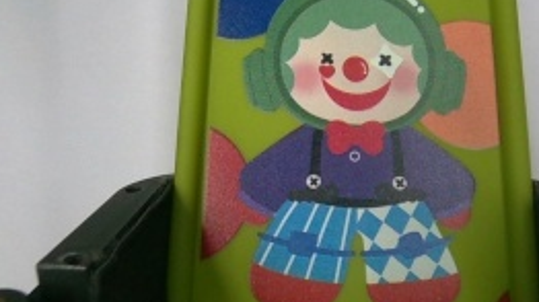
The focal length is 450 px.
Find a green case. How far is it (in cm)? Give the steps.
Position in the image: (354, 270)
Opposite edges: (175, 168), (527, 168)
Size in the image = 527 - 175 = 352 px
Physical size ~ 6.5 cm
Distance = focal length * physical size / size in the image = 450 * 6.5 / 352 = 8.3 cm
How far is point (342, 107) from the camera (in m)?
0.09
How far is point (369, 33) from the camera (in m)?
0.09
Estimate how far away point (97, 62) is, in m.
0.17
